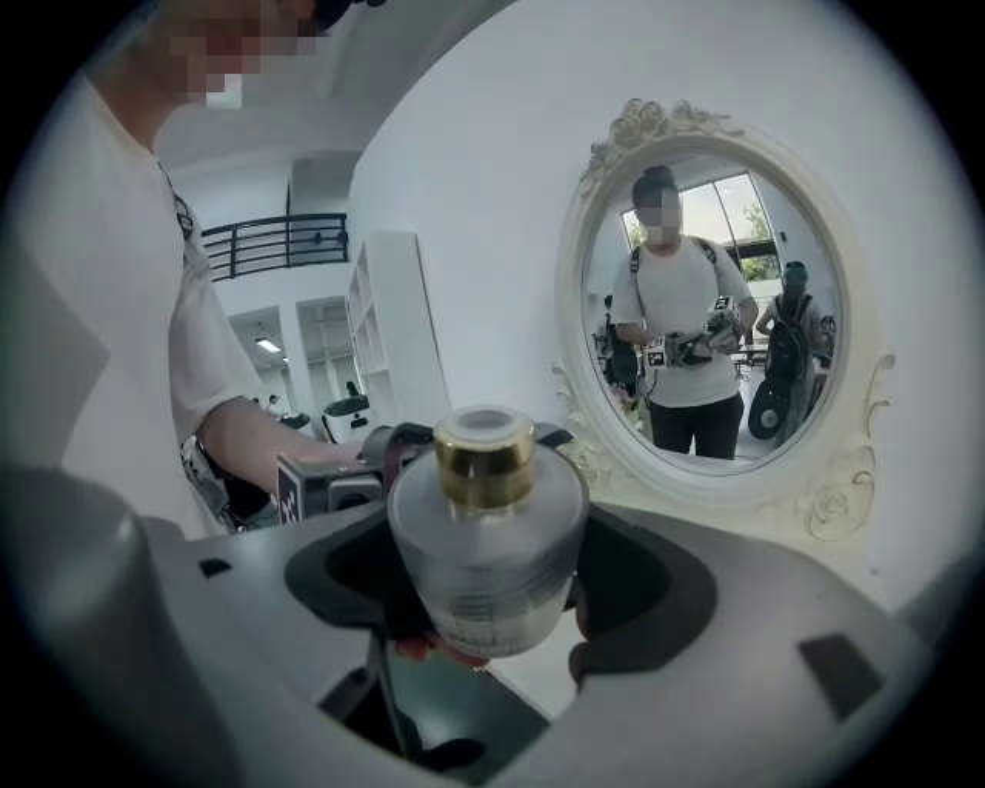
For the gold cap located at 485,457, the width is 26 mm.
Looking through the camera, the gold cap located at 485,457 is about 57 mm away.
